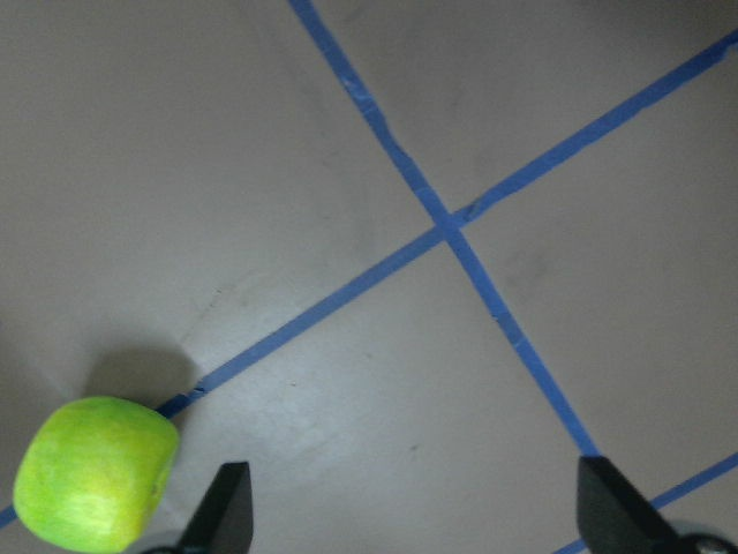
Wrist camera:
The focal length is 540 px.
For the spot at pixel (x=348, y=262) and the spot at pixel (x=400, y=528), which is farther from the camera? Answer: The spot at pixel (x=400, y=528)
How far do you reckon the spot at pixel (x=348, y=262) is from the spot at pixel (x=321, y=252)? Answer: Roughly 0.017 m
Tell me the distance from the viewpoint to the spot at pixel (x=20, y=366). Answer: Roughly 0.320 m
